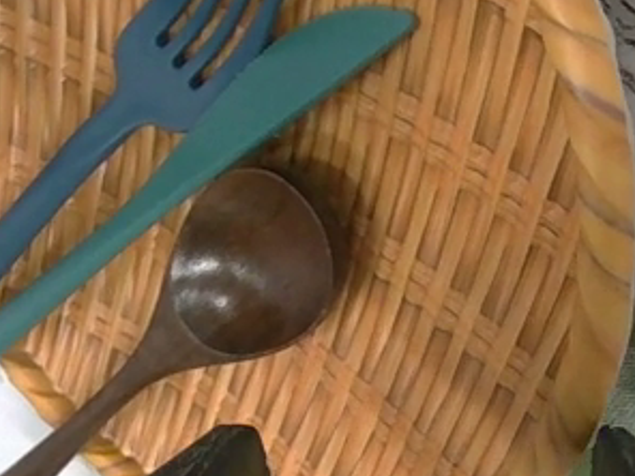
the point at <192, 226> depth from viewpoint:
7 inches
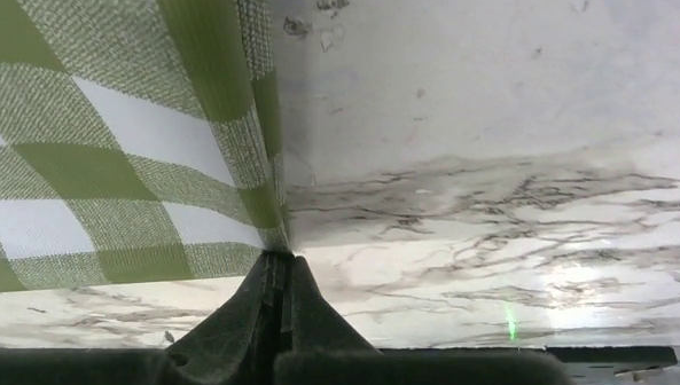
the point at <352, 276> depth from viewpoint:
7 inches
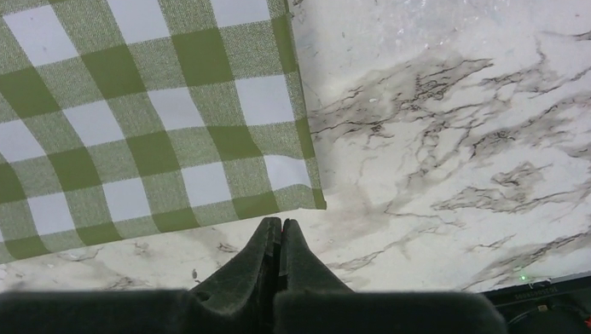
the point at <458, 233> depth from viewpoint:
10 inches
